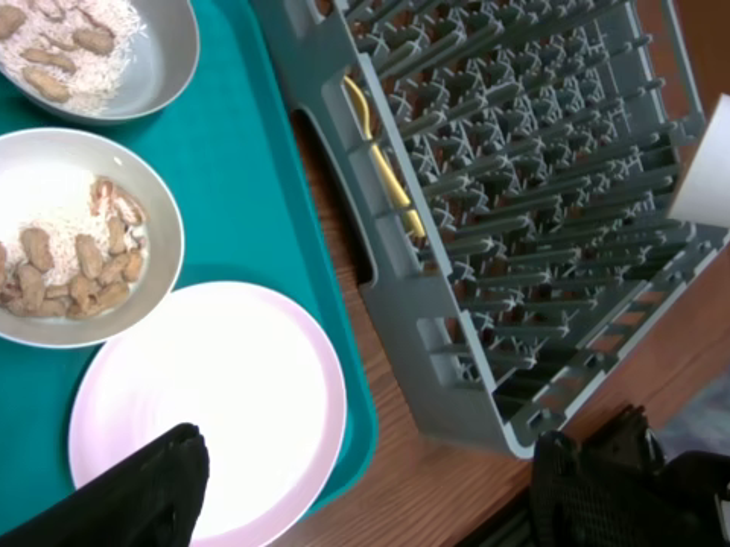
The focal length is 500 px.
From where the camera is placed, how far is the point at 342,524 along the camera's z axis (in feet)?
1.32

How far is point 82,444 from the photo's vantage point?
0.963 feet

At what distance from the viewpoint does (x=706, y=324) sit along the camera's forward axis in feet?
2.50

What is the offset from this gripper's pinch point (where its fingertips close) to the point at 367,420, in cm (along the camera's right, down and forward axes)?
(0.2, 8.6, 30.9)

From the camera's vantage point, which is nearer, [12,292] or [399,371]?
[12,292]

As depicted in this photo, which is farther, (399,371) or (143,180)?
(399,371)

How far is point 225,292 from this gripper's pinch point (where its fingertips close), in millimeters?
266

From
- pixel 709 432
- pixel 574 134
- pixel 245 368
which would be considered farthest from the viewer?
pixel 709 432

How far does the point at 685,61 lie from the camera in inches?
23.03

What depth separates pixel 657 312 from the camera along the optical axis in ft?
1.65

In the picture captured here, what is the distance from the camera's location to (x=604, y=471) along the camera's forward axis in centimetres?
7.3

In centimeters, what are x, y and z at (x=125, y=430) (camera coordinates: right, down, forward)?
(-15.2, 10.0, 31.4)

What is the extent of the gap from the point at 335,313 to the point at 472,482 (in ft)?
0.76

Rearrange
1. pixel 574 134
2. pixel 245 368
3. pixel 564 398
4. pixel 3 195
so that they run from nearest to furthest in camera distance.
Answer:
pixel 3 195 → pixel 245 368 → pixel 564 398 → pixel 574 134

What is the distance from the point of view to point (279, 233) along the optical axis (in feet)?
1.27

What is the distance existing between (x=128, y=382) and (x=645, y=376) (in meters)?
0.63

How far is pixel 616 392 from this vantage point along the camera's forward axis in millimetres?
616

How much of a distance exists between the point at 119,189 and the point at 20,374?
0.12 m

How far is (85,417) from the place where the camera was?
0.970ft

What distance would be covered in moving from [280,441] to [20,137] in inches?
10.05

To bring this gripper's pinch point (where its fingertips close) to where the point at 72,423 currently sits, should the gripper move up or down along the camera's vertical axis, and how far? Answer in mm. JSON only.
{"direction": "down", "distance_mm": 54}

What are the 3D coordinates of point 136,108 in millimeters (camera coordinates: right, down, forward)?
(-149, -107, 322)

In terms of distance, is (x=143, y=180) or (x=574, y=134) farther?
(x=574, y=134)

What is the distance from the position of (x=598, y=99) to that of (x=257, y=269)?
0.51 metres

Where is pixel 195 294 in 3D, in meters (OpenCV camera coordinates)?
(-0.113, 0.014, 0.331)

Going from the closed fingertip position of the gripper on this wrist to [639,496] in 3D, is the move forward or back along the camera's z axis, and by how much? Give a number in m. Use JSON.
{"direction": "back", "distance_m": 0.029}

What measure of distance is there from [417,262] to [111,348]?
21.3cm
